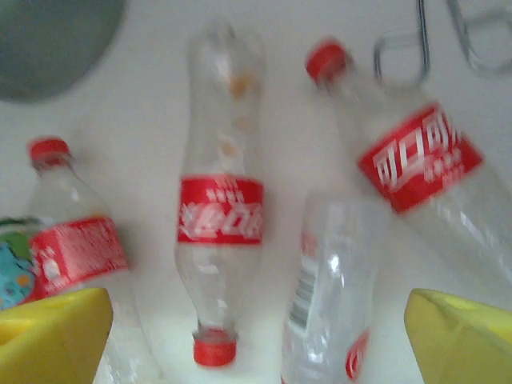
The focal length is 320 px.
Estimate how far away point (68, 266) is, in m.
0.220
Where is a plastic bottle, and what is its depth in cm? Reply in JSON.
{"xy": [438, 183], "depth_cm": 17.6}
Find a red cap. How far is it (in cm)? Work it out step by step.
Location: (328, 59)
Edge pixels: (313, 48), (338, 73)
Apparent span = √((338 − 313)² + (73 − 48)²) = 35 px
True span ≈ 2.5 cm
Depth = focal length × true span / apparent span = 320 × 2.5 / 35 = 22.9 cm
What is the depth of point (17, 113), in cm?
32.4
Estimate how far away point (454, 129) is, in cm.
18.4
